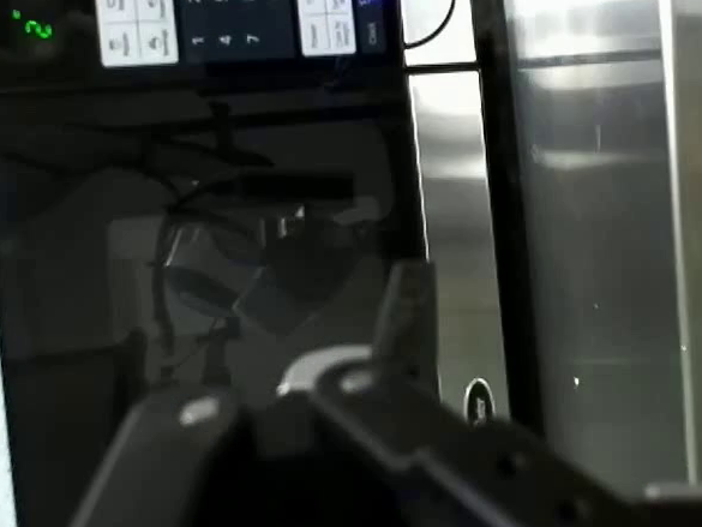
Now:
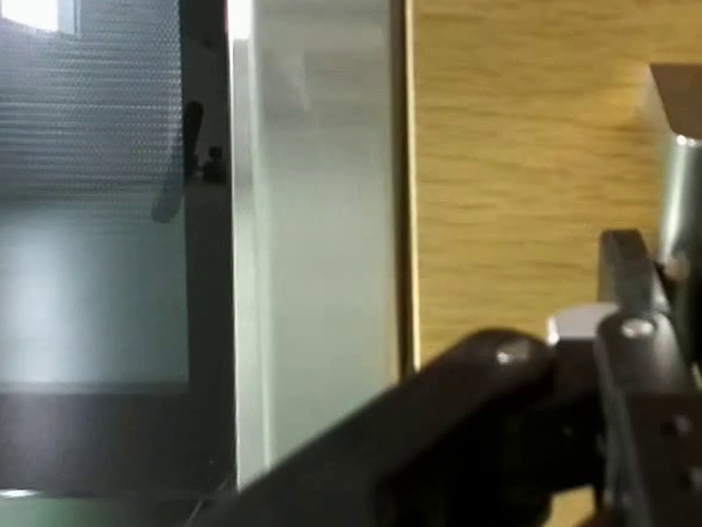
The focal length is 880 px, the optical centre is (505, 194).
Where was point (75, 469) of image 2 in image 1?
out of view
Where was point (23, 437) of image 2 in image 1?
out of view
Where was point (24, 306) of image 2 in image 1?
out of view
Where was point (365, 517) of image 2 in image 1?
on the gripper
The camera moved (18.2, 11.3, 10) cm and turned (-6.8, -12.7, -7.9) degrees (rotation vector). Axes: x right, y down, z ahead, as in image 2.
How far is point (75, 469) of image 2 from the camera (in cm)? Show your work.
In image 1: out of view, so can't triangulate
Depth by eye ≈ 42.4 cm
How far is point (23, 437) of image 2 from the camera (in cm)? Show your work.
In image 1: out of view, so can't triangulate
Depth by eye ≈ 42.3 cm
